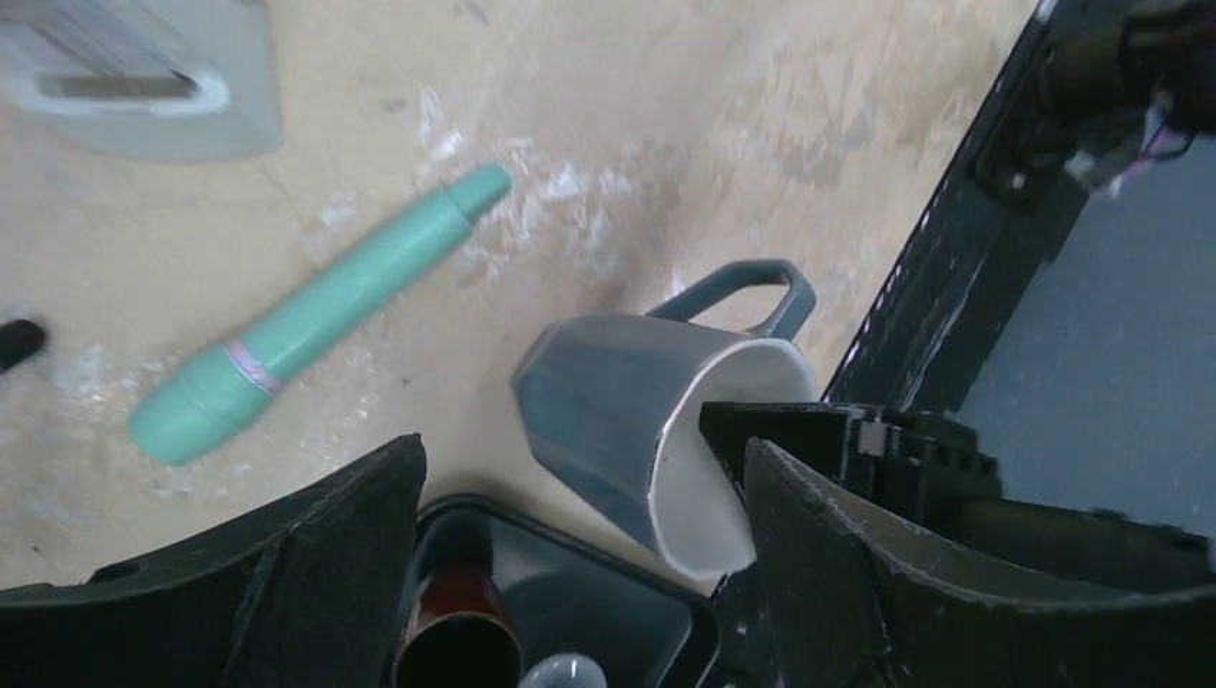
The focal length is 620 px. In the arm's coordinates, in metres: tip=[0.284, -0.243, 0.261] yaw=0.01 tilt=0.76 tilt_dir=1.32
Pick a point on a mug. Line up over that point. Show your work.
Mug: pixel (631, 409)
Going straight down, the gripper lands at: (507, 344)
Offset right in the picture: about 0.025 m
Offset up in the picture: about -0.001 m
Picture right, in the arm's axes = (cos(yaw), sin(yaw)) = (cos(0.01), sin(0.01)) = (1.000, 0.010)
Picture up, in the arm's axes = (-sin(yaw), cos(yaw)) = (-0.010, 1.000)
Move = offset right * picture right + offset up * picture up = 0.025 * (1.000, 0.010) + (-0.001) * (-0.010, 1.000) = (0.025, -0.001) m
Goal = tip + move = (0.284, -0.243) + (0.025, -0.001) = (0.309, -0.244) m
Distance to move = sqrt(0.025^2 + (-0.001)^2) = 0.025 m
Lined up already (within 0.02 m)? 0.025 >= 0.02, so no
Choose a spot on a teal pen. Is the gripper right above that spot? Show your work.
Teal pen: pixel (316, 330)
Going straight down, the gripper lands at: (507, 344)
Offset right in the picture: about -0.103 m
Offset up in the picture: about 0.013 m
Picture right, in the arm's axes = (cos(yaw), sin(yaw)) = (cos(0.01), sin(0.01)) = (1.000, 0.010)
Picture up, in the arm's axes = (-sin(yaw), cos(yaw)) = (-0.010, 1.000)
Move = offset right * picture right + offset up * picture up = -0.103 * (1.000, 0.010) + 0.013 * (-0.010, 1.000) = (-0.103, 0.012) m
Goal = tip + move = (0.284, -0.243) + (-0.103, 0.012) = (0.181, -0.231) m
Distance to move = sqrt((-0.103)^2 + 0.012^2) = 0.104 m
Lined up (within 0.02 m)? 0.104 >= 0.02, so no
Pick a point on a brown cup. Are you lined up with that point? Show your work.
Brown cup: pixel (455, 645)
Going straight down, the gripper lands at: (507, 344)
Offset right in the picture: about -0.037 m
Offset up in the picture: about -0.180 m
Picture right, in the arm's axes = (cos(yaw), sin(yaw)) = (cos(0.01), sin(0.01)) = (1.000, 0.010)
Picture up, in the arm's axes = (-sin(yaw), cos(yaw)) = (-0.010, 1.000)
Move = offset right * picture right + offset up * picture up = -0.037 * (1.000, 0.010) + (-0.180) * (-0.010, 1.000) = (-0.035, -0.180) m
Goal = tip + move = (0.284, -0.243) + (-0.035, -0.180) = (0.249, -0.423) m
Distance to move = sqrt((-0.035)^2 + (-0.180)^2) = 0.183 m
Lined up (within 0.02 m)? 0.183 >= 0.02, so no
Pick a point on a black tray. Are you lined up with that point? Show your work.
Black tray: pixel (604, 595)
Going straight down, the gripper lands at: (507, 344)
Offset right in the picture: about 0.064 m
Offset up in the picture: about -0.180 m
Picture right, in the arm's axes = (cos(yaw), sin(yaw)) = (cos(0.01), sin(0.01)) = (1.000, 0.010)
Picture up, in the arm's axes = (-sin(yaw), cos(yaw)) = (-0.010, 1.000)
Move = offset right * picture right + offset up * picture up = 0.064 * (1.000, 0.010) + (-0.180) * (-0.010, 1.000) = (0.066, -0.179) m
Goal = tip + move = (0.284, -0.243) + (0.066, -0.179) = (0.350, -0.422) m
Distance to move = sqrt(0.066^2 + (-0.179)^2) = 0.191 m
Lined up (within 0.02 m)? 0.191 >= 0.02, so no
